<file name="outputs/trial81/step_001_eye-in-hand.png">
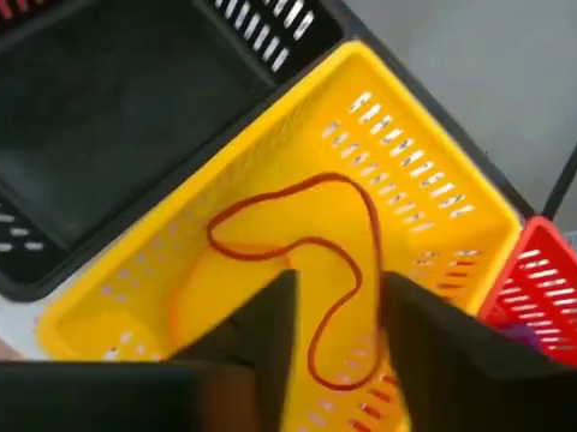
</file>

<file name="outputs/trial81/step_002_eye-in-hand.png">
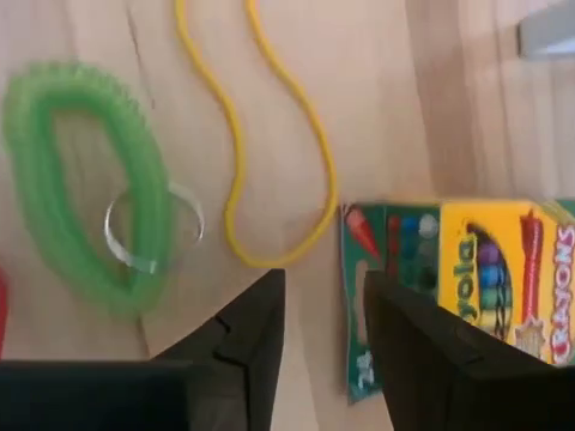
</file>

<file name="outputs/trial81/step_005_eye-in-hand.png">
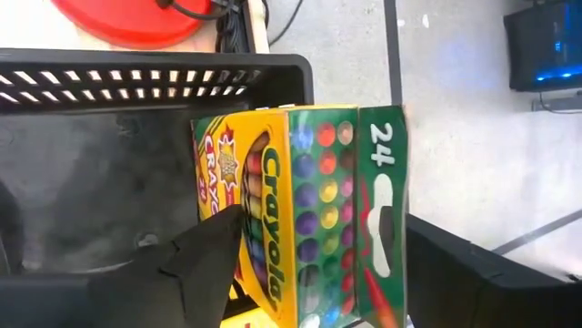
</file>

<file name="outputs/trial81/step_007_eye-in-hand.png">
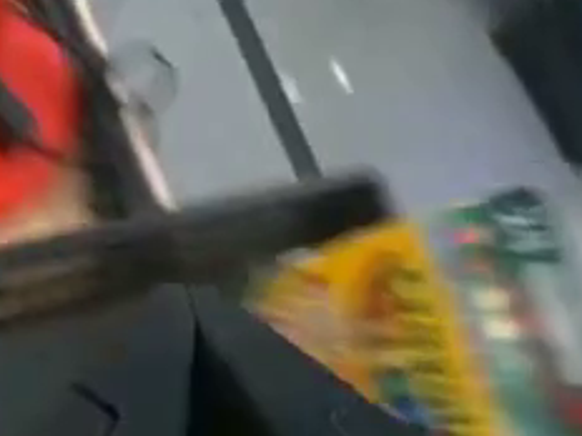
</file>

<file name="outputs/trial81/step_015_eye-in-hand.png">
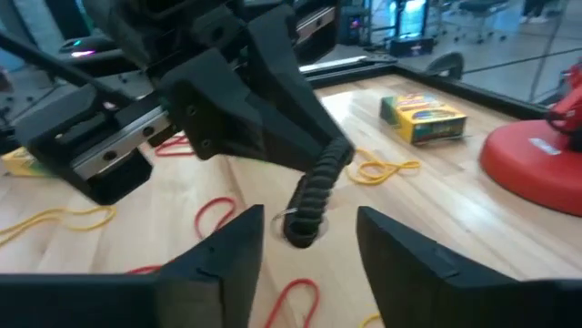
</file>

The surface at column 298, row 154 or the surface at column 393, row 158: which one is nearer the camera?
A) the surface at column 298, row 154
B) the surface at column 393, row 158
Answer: A
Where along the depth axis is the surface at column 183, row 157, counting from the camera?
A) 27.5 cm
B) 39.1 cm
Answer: B
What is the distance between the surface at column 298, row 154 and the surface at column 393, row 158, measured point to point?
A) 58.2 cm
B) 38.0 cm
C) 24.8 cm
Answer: C
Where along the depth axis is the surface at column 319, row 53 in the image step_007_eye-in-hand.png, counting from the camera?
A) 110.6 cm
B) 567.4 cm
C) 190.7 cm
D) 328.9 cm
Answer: C
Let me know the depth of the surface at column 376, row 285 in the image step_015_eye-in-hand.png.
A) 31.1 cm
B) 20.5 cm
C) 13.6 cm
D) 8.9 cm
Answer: D
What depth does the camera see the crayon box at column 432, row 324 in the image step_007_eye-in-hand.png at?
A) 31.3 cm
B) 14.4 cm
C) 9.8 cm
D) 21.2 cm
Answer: D
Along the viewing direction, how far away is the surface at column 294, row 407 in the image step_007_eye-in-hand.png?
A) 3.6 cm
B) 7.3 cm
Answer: B
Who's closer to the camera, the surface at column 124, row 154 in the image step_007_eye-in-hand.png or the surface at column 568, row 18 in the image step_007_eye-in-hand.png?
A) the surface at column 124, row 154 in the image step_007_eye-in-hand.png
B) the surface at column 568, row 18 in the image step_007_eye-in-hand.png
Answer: A
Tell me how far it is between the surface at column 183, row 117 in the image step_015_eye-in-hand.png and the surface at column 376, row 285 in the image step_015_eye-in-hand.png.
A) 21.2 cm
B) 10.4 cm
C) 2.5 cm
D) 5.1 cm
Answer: B
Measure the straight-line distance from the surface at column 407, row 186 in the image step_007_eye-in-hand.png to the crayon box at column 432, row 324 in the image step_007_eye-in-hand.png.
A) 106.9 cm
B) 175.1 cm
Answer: B
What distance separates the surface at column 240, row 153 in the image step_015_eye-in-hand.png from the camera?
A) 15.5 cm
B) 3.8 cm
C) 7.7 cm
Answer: A
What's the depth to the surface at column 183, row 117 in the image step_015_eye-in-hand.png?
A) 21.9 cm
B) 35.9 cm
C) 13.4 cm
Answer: C
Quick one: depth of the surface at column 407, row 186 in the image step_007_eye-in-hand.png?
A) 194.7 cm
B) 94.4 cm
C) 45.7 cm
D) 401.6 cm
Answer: A
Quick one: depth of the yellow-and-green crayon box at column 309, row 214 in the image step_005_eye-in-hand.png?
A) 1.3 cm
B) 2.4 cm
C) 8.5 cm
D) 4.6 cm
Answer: C
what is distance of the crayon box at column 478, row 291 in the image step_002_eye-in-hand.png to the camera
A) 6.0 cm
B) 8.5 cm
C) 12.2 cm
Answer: C
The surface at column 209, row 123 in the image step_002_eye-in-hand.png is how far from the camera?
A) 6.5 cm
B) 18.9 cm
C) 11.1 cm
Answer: C
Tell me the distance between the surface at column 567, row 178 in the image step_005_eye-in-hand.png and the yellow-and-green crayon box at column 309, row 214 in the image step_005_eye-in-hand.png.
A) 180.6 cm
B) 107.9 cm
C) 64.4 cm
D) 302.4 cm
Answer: D
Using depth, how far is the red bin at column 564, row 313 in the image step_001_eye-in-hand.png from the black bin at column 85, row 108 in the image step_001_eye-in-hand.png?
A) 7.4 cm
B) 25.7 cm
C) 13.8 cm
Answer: B
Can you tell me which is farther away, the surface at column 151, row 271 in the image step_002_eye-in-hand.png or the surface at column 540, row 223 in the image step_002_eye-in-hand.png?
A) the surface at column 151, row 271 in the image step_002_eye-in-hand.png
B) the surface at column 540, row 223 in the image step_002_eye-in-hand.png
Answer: B
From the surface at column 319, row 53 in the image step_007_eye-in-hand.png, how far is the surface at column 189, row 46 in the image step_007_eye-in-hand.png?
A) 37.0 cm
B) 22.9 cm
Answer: A
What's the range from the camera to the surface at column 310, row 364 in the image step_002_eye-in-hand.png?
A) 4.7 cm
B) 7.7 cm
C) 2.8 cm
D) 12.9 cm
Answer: D
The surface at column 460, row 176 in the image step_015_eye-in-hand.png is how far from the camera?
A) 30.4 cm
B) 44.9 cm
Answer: A
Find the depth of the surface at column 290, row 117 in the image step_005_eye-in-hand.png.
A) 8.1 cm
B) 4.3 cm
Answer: A
